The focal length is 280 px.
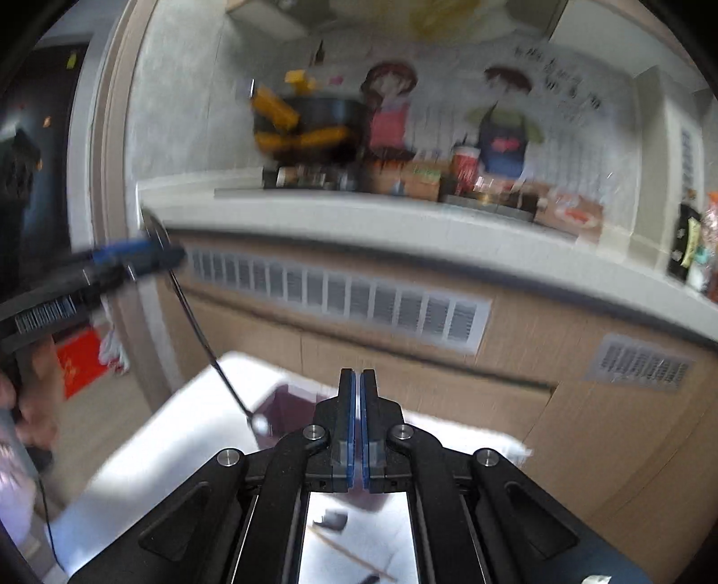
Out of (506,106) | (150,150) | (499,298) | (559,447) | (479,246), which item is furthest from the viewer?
(506,106)

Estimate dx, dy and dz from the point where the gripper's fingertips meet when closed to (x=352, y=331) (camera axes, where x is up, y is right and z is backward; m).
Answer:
(-0.005, -0.008, -0.300)

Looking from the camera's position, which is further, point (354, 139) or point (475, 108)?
point (475, 108)

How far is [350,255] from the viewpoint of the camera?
15.06 inches

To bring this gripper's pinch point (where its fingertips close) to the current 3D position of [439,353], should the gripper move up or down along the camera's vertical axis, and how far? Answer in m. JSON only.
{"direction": "down", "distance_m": 0.034}

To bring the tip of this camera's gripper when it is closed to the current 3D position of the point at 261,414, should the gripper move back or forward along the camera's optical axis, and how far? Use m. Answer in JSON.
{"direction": "forward", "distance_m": 0.175}

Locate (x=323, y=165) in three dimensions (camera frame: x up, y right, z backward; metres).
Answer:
(0.318, -0.077, -0.570)

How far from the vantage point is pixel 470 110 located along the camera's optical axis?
2.135 feet

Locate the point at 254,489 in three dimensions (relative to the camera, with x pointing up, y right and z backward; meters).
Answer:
(-0.053, -0.030, -0.063)

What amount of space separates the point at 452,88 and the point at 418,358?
0.82m

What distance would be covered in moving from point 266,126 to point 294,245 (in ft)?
1.10

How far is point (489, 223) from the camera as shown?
0.28m

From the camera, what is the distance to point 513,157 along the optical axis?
2.173 feet

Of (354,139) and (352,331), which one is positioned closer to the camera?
(352,331)

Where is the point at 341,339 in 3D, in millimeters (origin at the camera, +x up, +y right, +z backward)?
(-58, -26, -457)

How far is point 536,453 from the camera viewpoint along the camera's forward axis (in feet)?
1.26

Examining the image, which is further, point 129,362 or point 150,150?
point 129,362

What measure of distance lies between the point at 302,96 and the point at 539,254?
526 mm

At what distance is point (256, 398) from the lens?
0.45 metres

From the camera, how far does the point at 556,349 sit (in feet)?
1.03

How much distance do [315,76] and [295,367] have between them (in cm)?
99.5

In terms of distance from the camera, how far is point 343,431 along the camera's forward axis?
0.280 feet

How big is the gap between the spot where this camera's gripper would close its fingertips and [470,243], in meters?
0.23

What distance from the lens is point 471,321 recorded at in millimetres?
352

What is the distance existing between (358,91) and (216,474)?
3.404ft

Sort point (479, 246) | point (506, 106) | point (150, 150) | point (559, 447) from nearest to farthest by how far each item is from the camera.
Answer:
point (479, 246) → point (559, 447) → point (150, 150) → point (506, 106)

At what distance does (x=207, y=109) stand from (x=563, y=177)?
112.0 cm
